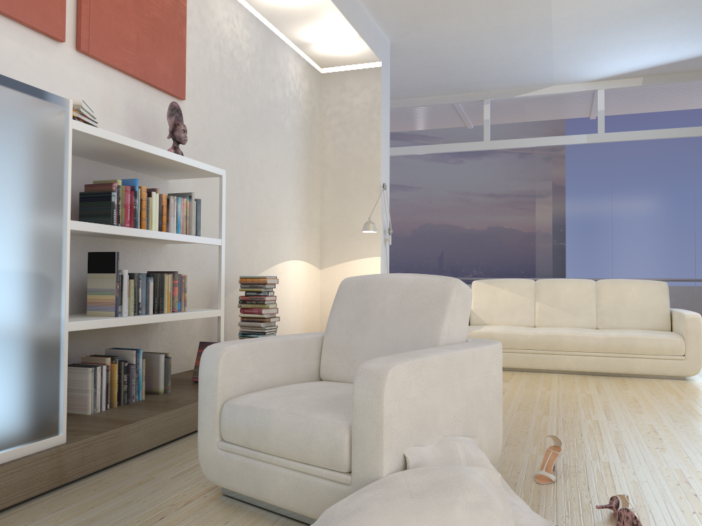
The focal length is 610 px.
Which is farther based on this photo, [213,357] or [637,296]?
[637,296]

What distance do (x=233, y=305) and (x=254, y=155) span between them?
1355 millimetres

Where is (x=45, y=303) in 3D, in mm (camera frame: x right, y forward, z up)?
(-1185, 2359, -158)

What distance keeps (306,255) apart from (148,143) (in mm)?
2723

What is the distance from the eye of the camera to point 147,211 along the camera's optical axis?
3.41 meters

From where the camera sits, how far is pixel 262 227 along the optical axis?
18.1ft

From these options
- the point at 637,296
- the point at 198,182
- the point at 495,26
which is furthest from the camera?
the point at 495,26

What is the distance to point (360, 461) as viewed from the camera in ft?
6.17

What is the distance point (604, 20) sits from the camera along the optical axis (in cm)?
639

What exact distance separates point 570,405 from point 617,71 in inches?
219

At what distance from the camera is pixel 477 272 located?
1445 centimetres

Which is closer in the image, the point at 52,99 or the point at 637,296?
the point at 52,99

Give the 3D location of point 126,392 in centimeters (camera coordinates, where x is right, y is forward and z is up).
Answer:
(-119, 321, -68)

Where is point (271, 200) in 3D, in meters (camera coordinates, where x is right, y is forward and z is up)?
(-0.75, 5.70, 0.59)

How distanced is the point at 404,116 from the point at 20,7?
289 inches

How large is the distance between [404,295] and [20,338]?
58.7 inches

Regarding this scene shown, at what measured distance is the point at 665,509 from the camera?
2.21m

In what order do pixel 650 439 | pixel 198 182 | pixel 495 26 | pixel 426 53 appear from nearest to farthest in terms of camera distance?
pixel 650 439 < pixel 198 182 < pixel 495 26 < pixel 426 53

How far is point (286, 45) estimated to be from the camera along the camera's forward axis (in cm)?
602

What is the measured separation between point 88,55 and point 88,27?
0.16m

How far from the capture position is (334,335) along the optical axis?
272 cm

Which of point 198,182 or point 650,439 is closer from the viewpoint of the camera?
point 650,439

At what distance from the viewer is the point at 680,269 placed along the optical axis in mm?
7981
